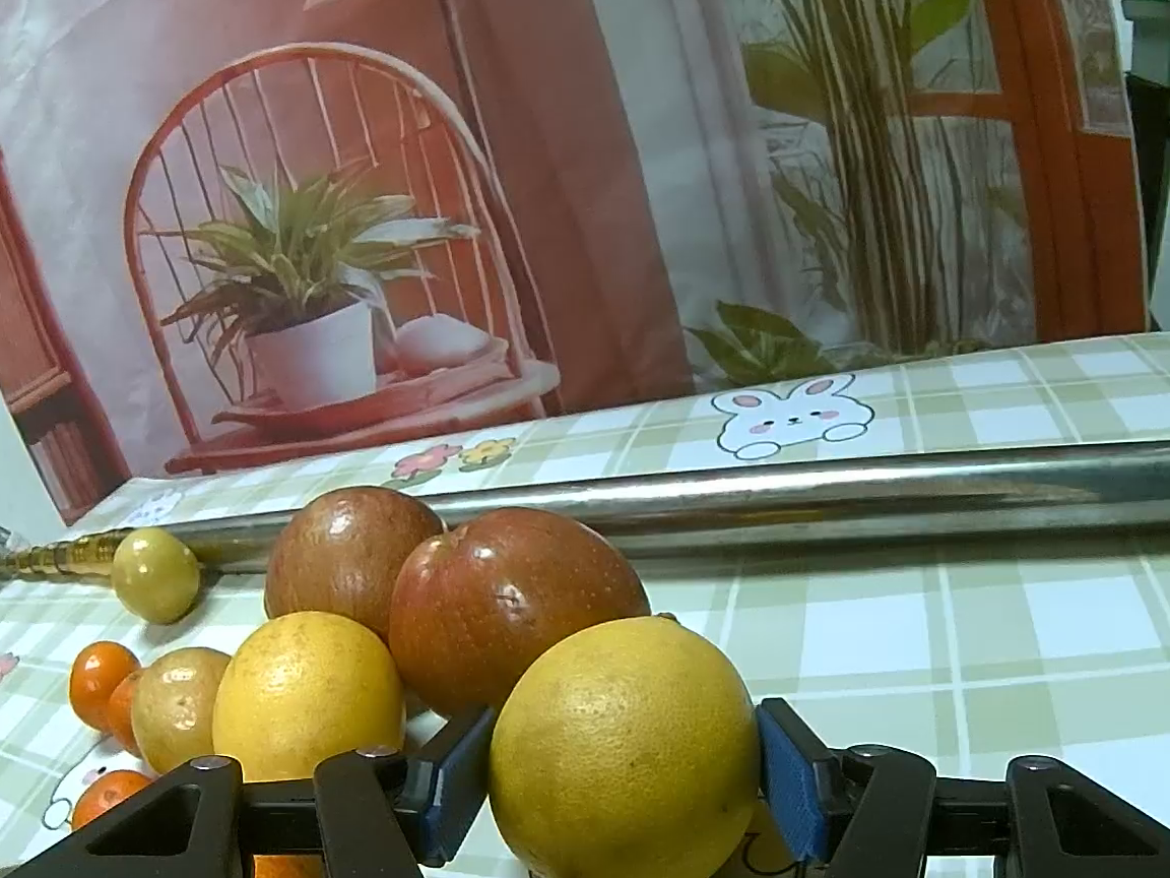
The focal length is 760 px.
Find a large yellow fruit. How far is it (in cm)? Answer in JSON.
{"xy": [623, 747], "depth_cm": 11.5}
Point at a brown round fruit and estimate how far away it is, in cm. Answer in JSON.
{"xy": [488, 596], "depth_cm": 18.2}
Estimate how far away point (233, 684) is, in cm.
18.1
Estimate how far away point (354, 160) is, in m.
0.546
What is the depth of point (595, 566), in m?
0.192
